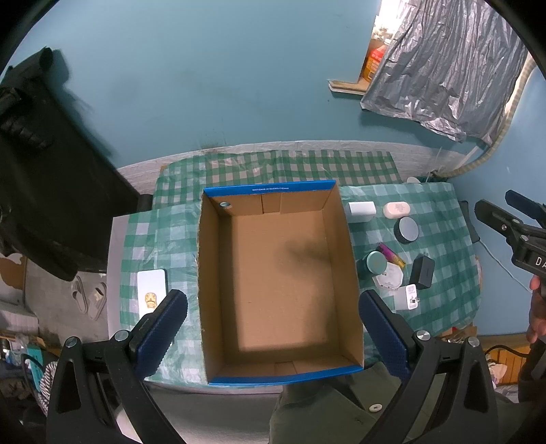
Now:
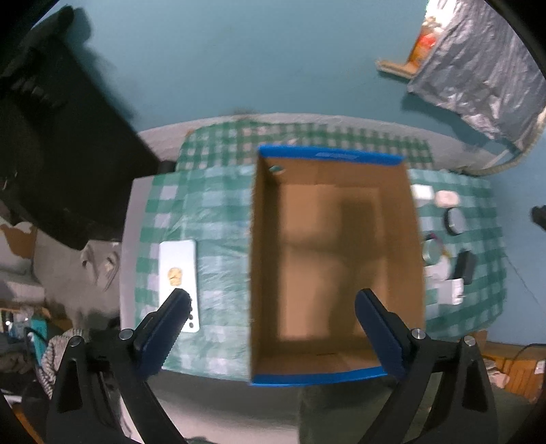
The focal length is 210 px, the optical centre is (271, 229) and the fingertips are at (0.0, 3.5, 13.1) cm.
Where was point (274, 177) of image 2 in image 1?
[226, 210]
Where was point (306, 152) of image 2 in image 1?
[244, 189]
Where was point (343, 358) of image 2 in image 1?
[295, 364]
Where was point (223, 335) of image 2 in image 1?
[193, 348]
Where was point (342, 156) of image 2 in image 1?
[275, 190]
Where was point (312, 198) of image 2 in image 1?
[260, 226]
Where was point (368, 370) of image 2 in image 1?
[315, 372]
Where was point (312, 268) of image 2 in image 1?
[262, 287]
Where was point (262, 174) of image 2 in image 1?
[212, 210]
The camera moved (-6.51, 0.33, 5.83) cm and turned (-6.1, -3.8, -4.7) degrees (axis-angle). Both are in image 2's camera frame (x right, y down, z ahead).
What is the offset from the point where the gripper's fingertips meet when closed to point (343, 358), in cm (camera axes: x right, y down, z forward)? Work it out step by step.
Match in image 1: (295, 364)
Lens distortion: too large to triangulate
Depth by eye ≈ 26.5 cm
Right of the camera ≈ 11.1 cm
Down from the camera ≈ 19.8 cm
From the fingertips = (right, down, depth) − fingertips = (11.1, 19.8, 26.5) − (0.0, 3.5, 13.1) = (11.1, 16.3, 13.4) cm
Would closing now pinch that exact spot? no
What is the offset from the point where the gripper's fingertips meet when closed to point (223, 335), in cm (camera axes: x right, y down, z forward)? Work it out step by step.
Match in image 1: (193, 348)
Lens distortion: too large to triangulate
Depth by eye ≈ 31.2 cm
Right of the camera ≈ -8.1 cm
Down from the camera ≈ 17.6 cm
From the fingertips = (right, down, depth) − fingertips = (-8.1, 17.6, 31.2) − (0.0, 3.5, 13.1) = (-8.1, 14.1, 18.1) cm
Would closing now pinch that exact spot? no
